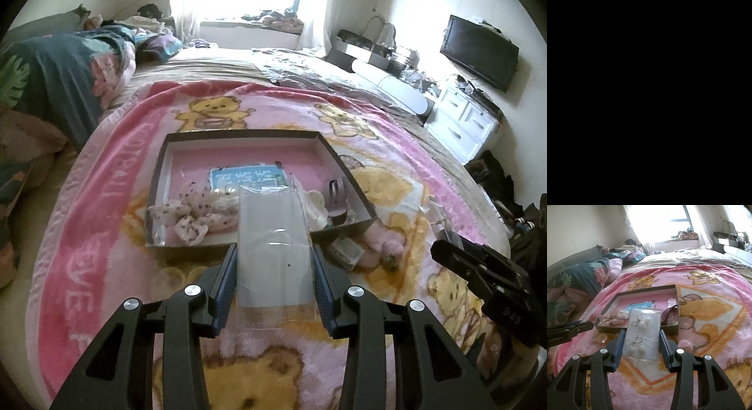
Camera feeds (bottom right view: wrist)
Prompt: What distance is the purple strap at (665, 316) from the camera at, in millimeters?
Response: 275 millimeters

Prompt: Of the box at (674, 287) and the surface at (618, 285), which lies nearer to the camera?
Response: the box at (674, 287)

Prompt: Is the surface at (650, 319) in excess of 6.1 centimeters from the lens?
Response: yes

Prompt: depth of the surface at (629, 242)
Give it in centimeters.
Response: 219.9 centimeters

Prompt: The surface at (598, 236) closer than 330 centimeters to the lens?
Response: yes

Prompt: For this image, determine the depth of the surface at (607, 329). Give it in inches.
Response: 11.7 inches

